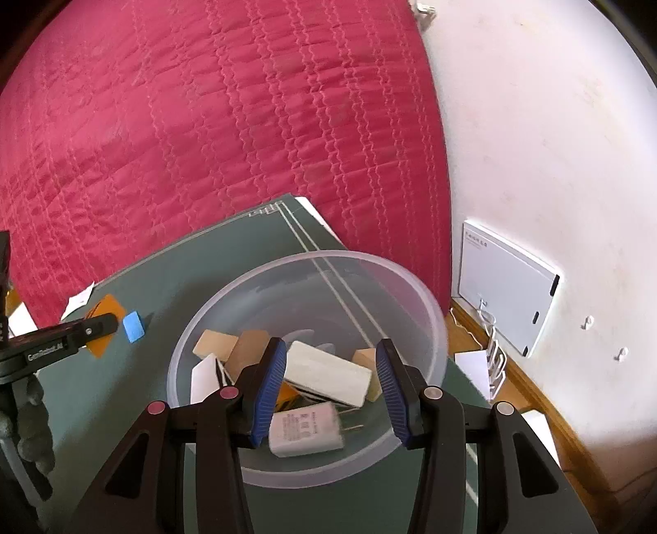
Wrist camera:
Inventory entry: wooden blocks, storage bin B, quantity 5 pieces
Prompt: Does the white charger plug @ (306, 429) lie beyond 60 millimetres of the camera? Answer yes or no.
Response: Yes.

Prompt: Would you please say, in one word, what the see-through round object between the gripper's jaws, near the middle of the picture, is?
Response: Bowl

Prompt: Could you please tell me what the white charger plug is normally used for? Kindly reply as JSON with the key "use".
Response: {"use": "charging electronic devices from a wall outlet"}

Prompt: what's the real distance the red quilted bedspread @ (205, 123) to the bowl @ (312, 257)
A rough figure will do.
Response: I'd say 485 millimetres.

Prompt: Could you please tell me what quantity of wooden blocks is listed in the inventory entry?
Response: 5 pieces

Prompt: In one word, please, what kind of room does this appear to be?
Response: Bedroom

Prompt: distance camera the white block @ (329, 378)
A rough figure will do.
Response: Estimated at 152 millimetres.

